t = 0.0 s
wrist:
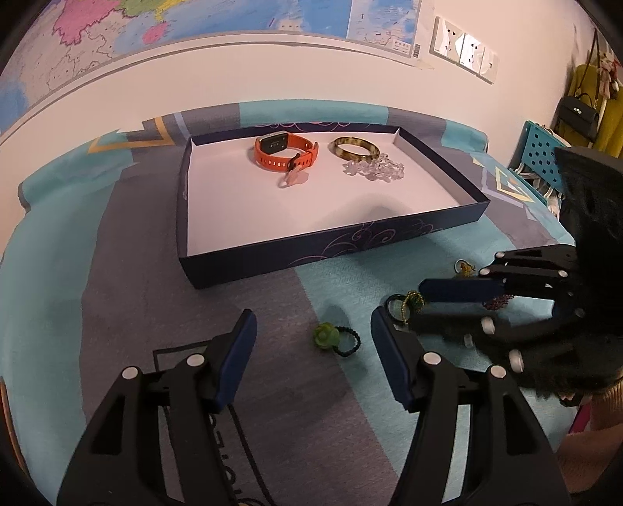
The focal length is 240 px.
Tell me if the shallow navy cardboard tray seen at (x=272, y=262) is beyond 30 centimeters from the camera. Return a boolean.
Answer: false
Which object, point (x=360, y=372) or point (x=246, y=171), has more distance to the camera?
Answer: point (x=246, y=171)
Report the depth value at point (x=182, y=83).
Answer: 23.2 centimeters
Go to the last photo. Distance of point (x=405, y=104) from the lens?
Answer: 37.4 centimeters
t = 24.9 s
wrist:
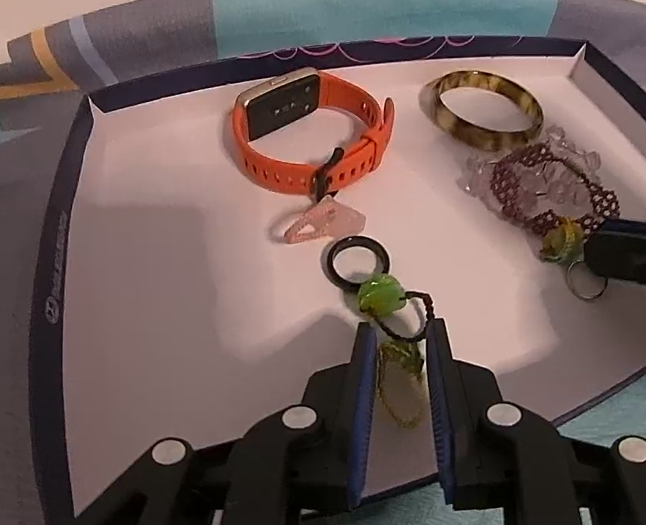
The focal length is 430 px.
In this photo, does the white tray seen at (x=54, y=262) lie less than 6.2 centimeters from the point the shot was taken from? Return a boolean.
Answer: false
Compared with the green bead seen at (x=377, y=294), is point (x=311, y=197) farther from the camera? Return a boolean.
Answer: true
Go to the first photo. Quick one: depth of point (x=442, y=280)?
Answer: 14.3 centimeters
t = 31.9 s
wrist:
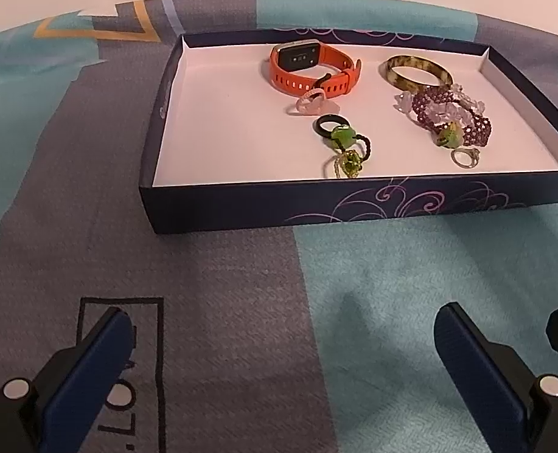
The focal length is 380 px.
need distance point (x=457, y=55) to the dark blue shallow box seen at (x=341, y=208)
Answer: 24.5 centimeters
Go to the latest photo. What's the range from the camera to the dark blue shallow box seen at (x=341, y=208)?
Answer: 18.0 centimeters
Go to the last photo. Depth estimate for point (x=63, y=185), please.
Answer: 19.9 centimeters
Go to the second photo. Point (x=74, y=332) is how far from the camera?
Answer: 12.6 centimeters
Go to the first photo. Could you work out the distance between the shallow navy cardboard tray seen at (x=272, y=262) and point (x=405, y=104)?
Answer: 41.9 centimeters
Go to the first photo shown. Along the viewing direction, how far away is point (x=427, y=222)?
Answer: 18.6 centimeters
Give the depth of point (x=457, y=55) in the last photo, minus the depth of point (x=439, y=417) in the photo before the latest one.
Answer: 22.0 centimeters
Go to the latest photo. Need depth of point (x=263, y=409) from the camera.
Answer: 12.9 centimeters
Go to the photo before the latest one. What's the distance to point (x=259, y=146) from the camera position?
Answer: 19.0 centimeters
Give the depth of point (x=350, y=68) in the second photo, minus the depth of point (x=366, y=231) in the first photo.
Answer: 4.0 centimeters
